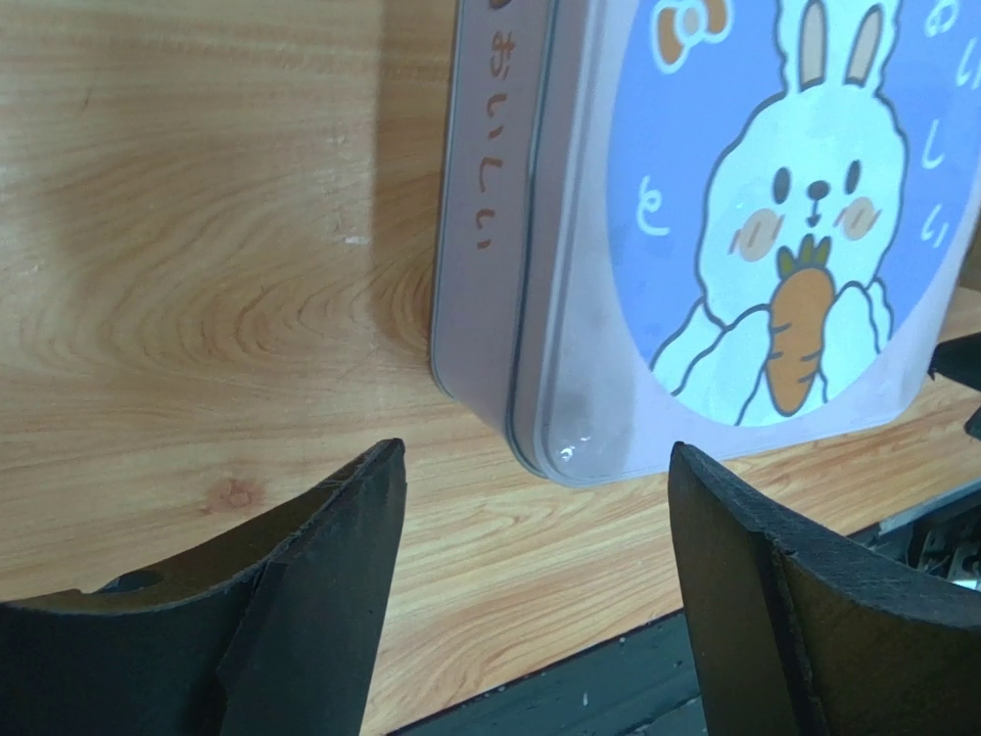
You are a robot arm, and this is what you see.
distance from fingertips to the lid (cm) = 10.3
